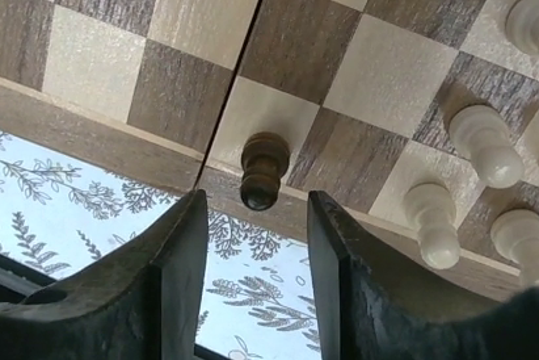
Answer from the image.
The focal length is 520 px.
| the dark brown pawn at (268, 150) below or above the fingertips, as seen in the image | above |
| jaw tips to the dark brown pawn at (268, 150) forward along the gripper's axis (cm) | 1.8 |
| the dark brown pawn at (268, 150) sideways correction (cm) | right: 0.4 |
